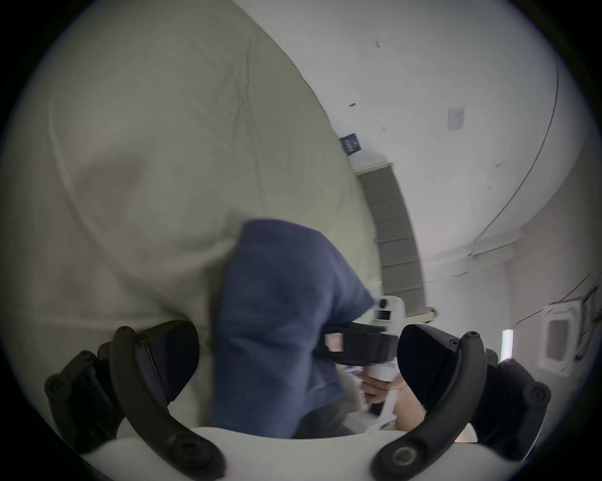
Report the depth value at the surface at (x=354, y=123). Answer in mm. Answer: 967 mm
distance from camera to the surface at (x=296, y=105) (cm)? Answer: 36 cm
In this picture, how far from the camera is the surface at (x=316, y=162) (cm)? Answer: 37 cm
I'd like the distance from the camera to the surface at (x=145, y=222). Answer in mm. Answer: 72 mm
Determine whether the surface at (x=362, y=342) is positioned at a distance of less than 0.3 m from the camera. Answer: Yes
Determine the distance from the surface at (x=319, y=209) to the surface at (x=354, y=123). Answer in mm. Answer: 1014 mm
